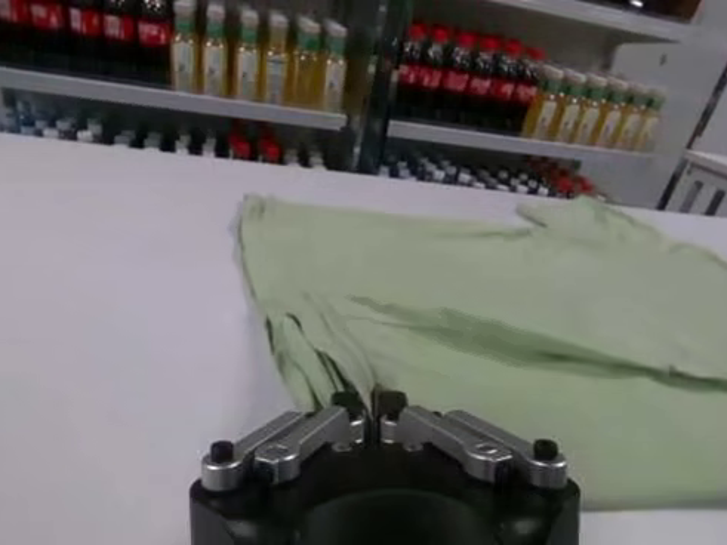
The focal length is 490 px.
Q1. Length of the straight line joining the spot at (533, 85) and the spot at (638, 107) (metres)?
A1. Around 0.361m, point to point.

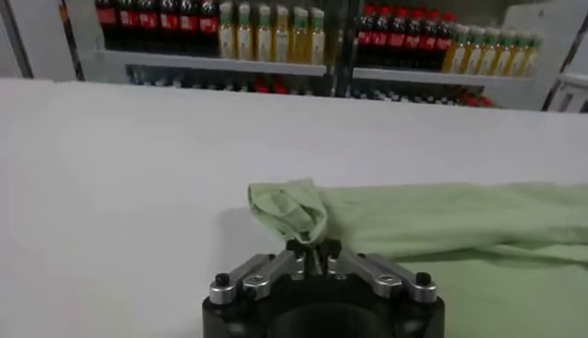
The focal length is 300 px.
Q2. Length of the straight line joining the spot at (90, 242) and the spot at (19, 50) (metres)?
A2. Around 2.038m, point to point.

